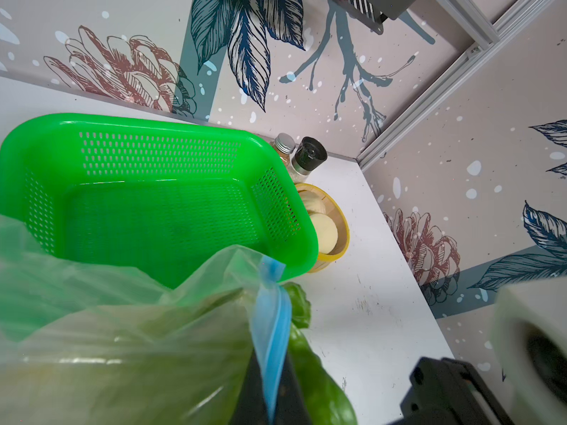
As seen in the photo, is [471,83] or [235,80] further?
[471,83]

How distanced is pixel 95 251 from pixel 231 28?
0.447m

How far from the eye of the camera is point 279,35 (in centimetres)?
50.0

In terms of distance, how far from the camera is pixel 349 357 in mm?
445

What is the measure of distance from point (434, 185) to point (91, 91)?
2.885 feet

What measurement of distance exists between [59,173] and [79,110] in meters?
0.165

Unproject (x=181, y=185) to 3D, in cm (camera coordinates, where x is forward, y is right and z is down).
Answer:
(42.6, -18.9, -4.8)

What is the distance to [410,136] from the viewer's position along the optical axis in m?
0.786

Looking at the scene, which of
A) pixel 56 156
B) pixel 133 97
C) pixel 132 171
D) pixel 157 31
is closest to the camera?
pixel 56 156

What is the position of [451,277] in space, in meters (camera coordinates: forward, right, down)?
(0.684, 0.448, 0.164)

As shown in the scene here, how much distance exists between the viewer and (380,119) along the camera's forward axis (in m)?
0.811

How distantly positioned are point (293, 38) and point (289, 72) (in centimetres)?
7.2

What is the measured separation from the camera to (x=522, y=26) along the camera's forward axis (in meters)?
0.583

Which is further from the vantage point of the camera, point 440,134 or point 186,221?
point 440,134

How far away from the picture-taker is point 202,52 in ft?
1.554

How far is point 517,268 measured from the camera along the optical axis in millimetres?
580

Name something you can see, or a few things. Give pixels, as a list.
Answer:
- zipper bag (103, 338)

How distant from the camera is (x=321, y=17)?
0.501 m
